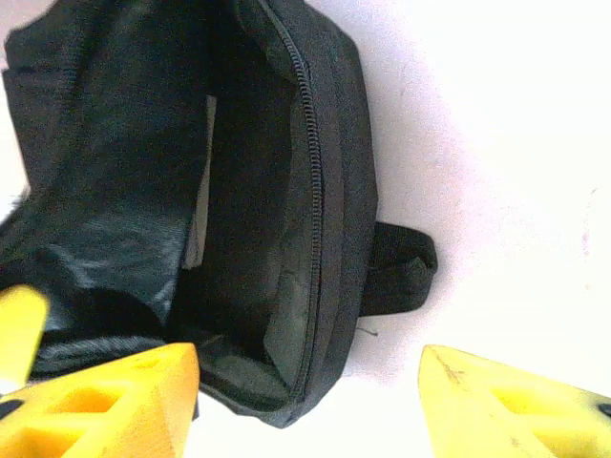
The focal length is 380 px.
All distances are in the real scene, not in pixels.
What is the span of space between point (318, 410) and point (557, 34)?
0.239 metres

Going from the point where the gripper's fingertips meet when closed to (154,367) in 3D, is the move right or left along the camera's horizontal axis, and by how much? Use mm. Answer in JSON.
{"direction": "left", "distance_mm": 32}

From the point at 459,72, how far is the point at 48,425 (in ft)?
0.622

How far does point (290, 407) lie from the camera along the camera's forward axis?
15.6 cm

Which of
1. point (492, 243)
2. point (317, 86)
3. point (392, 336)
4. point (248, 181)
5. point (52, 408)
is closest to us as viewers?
point (52, 408)

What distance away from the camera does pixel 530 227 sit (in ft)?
0.515

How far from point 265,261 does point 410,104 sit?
13.6cm

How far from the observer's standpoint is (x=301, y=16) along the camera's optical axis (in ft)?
0.474

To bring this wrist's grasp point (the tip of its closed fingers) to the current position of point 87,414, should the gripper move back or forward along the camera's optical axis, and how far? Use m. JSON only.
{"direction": "back", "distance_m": 0.033}

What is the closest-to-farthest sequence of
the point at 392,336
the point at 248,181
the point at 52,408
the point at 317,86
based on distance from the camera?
1. the point at 52,408
2. the point at 317,86
3. the point at 392,336
4. the point at 248,181

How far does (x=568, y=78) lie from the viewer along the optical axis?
0.144 m

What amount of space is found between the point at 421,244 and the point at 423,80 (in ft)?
0.265

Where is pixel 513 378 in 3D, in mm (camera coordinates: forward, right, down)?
(73, 41, 30)

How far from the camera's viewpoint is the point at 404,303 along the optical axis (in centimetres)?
19.2

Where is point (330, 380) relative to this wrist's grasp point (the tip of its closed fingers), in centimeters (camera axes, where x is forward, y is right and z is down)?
(9.0, 1.2, 4.1)

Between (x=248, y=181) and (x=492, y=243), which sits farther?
(x=248, y=181)

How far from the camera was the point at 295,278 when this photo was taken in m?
0.158

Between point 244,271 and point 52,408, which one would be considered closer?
point 52,408

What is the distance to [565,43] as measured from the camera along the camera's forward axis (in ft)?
0.473

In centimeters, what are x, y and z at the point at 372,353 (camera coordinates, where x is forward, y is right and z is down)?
(21.5, 4.0, 7.3)

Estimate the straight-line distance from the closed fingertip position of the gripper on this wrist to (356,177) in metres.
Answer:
0.094

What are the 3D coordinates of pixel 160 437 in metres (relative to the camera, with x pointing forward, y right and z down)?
(0.073, -0.028, 0.042)

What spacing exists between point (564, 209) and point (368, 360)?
12.8 cm

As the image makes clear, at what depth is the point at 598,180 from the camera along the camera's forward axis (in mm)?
141

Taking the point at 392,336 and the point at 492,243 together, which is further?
the point at 392,336

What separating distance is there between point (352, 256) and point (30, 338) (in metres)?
0.136

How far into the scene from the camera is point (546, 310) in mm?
155
